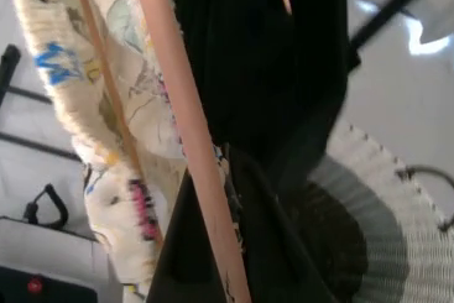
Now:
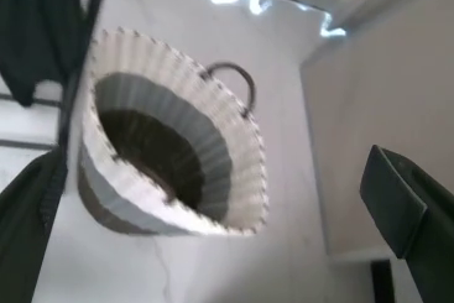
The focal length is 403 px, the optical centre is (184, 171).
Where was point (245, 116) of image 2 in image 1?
[444, 230]
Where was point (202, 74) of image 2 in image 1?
[399, 172]
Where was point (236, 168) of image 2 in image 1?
[415, 278]
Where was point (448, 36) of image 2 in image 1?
out of view
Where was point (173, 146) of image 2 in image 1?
[340, 224]
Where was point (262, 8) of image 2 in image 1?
out of view
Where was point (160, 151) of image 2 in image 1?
[323, 226]
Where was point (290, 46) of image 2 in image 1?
out of view
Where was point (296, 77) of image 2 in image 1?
out of view
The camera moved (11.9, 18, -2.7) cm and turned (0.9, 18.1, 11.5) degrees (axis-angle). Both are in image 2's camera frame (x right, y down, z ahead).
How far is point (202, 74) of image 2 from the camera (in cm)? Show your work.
In image 1: (399, 172)
Lens distortion: small
With the camera's turn undone = (399, 172) rotated by (-0.9, -18.1, -11.5) degrees = (253, 151)
Parallax in y = 151 − 74 = 77 px
Pixels from centre = 151 − 171 = -20 px
Depth = (focal length × move down − pixels from centre × move ahead) ÷ parallax = (403 × 18 − (-20) × (-2.7)) ÷ 77 = (7254 − 54) ÷ 77 = 7200 ÷ 77 = 93.5 cm
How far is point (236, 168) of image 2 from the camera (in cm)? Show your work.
In image 1: (415, 278)
Lens distortion: small
With the camera's turn undone = (415, 278) rotated by (-0.9, -18.1, -11.5) degrees = (283, 241)
Parallax in y = 241 − 168 = 73 px
Pixels from centre = 241 − 171 = 70 px
Depth = (focal length × move down − pixels from centre × move ahead) ÷ parallax = (403 × 18 − 70 × (-2.7)) ÷ 73 = (7254 − (-189)) ÷ 73 = 7443 ÷ 73 = 102.0 cm
